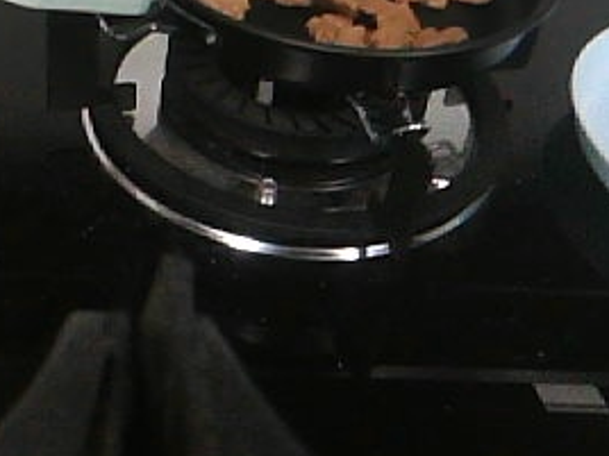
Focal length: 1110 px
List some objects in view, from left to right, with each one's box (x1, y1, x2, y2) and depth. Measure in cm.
brown meat piece: [307, 14, 368, 48]; 41.1 cm
brown meat piece: [411, 27, 468, 48]; 41.1 cm

